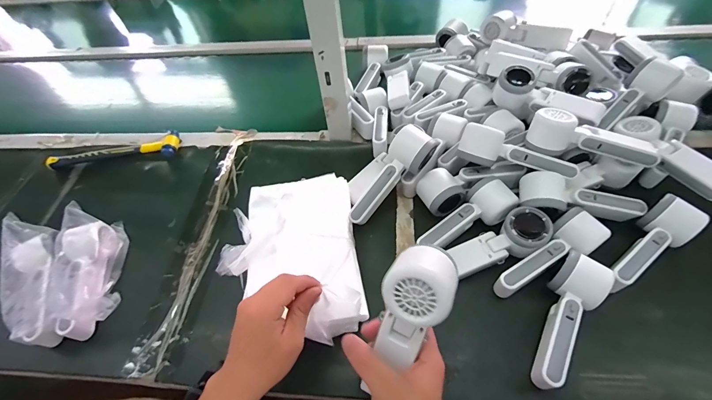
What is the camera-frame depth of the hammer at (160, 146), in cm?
65.1
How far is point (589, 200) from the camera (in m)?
0.448
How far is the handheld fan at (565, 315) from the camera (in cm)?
40.0
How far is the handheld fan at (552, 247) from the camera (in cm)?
44.1
